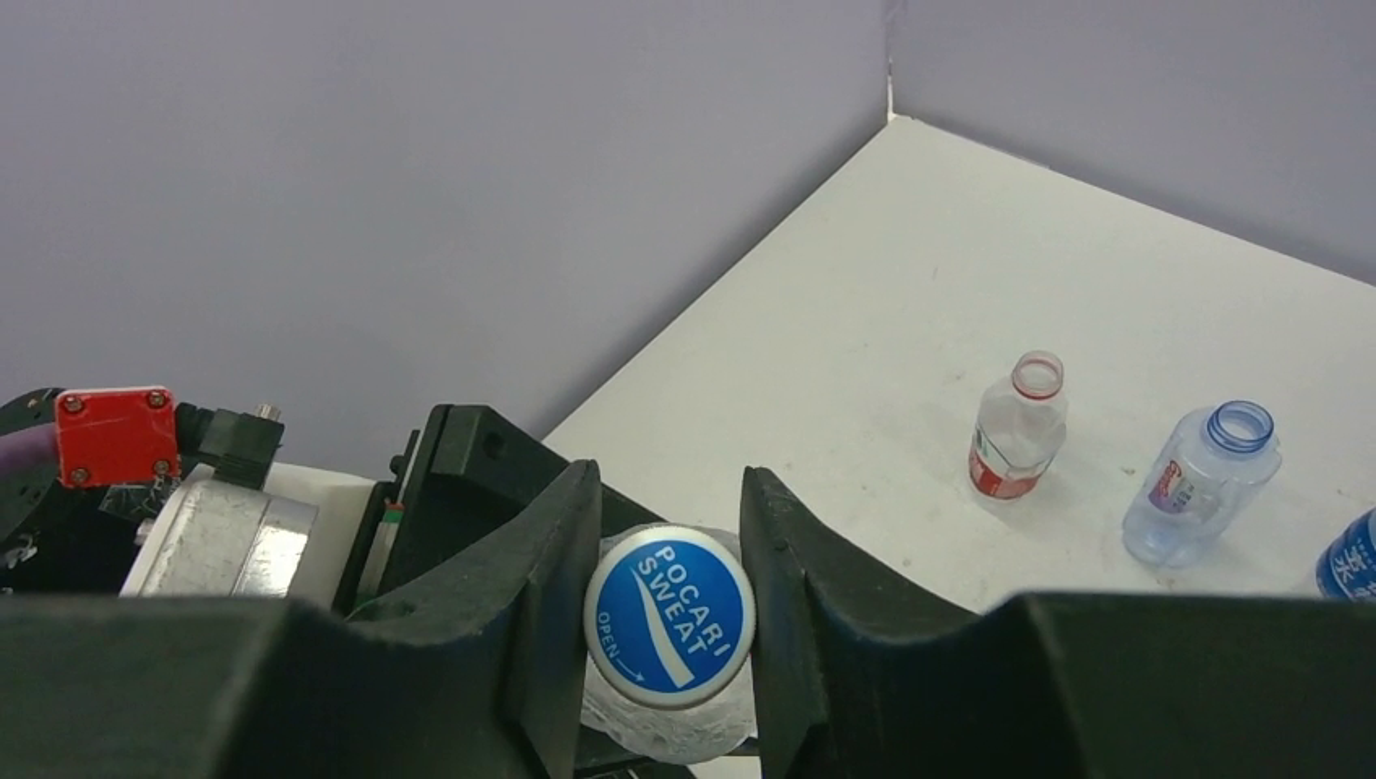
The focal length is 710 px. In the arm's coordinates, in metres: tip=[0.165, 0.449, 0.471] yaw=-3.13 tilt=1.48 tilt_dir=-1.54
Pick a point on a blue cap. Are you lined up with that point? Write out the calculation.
Blue cap: at (670, 599)
Where the gripper would land if it went straight down: (845, 760)
Offset right in the picture ≈ 0.006 m, after correcting for the viewing angle (in raw pixels, the point is left of the landing spot)
Offset up in the picture ≈ -0.031 m, after correcting for the viewing angle (in raw pixels, the point is above the landing spot)
Picture right, in the arm's axes = (cos(yaw), sin(yaw)) = (cos(-3.13), sin(-3.13)) = (-1.000, -0.012)
Picture up, in the arm's axes = (-sin(yaw), cos(yaw)) = (0.012, -1.000)
Move = offset right × picture right + offset up × picture up = 0.006 × (-1.000, -0.012) + (-0.031) × (0.012, -1.000) = (-0.006, 0.031) m
Target = tip + move = (0.165, 0.449) + (-0.006, 0.031) = (0.159, 0.480) m
Distance to move = √((-0.006)² + 0.031²) = 0.032 m
Lined up (within 0.02 m)? 0.032 ≥ 0.02, so no
